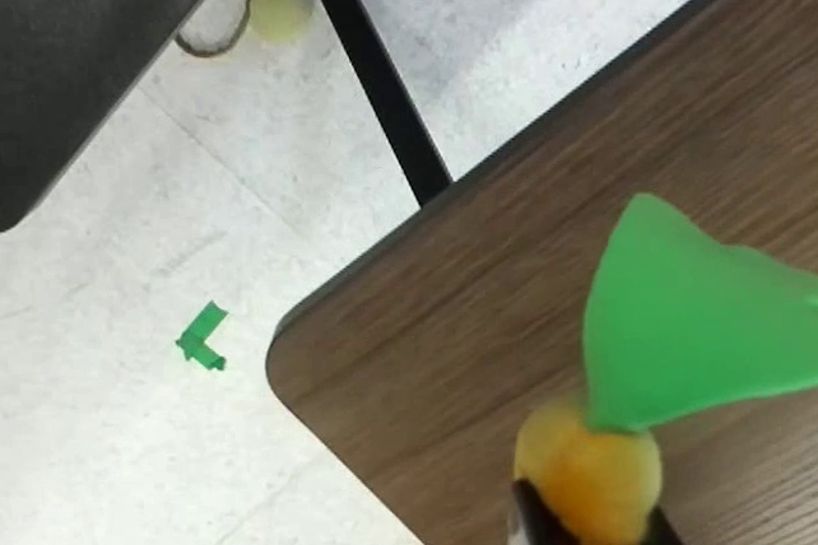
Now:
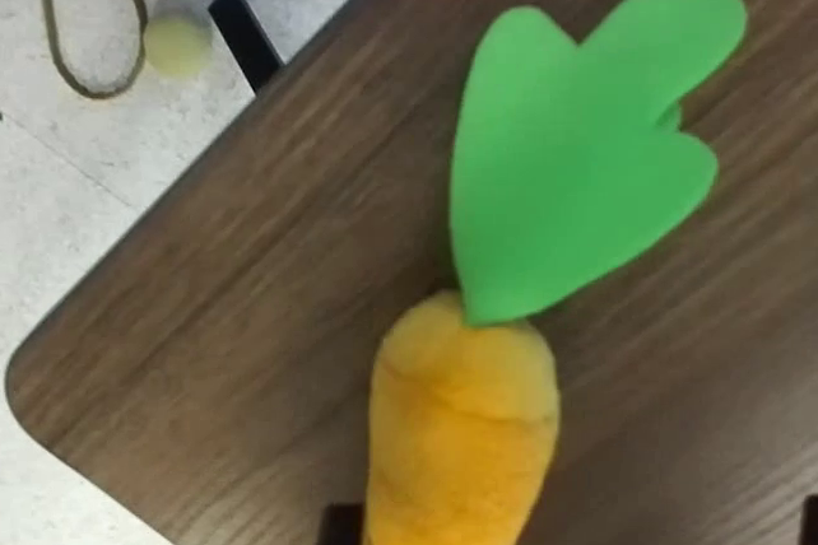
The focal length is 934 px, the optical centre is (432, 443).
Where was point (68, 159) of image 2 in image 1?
[166, 111]
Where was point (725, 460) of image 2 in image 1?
[797, 462]
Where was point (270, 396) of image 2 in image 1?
[459, 385]
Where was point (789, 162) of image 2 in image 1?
out of view
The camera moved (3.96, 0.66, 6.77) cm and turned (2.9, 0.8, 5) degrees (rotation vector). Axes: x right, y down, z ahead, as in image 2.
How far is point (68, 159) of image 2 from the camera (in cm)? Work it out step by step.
Same point in image 1: (166, 111)
Lens distortion: small
Without the rotation = (166, 111) rotated by (-2.9, -0.8, -5) degrees = (131, 187)
Disparity in x = 131 - 68 = 63 px
Pixels from centre = 131 - 432 = -301 px
Depth = (focal length * move right - pixels from centre * move ahead) / disparity = (934 * 3.96 - (-301) * 6.77) / 63 = (3698.64 - (-2037.77)) / 63 = 5736.41 / 63 = 91.1 cm
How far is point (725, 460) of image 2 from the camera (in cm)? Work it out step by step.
Same point in image 1: (797, 462)
Lens distortion: small
Without the rotation = (797, 462) rotated by (-2.9, -0.8, -5) degrees = (785, 478)
Disparity in x = 785 - 725 = 60 px
Pixels from centre = 785 - 432 = 353 px
Depth = (focal length * move right - pixels from centre * move ahead) / disparity = (934 * 3.96 - 353 * 6.77) / 60 = (3698.64 - 2389.81) / 60 = 1308.83 / 60 = 21.8 cm
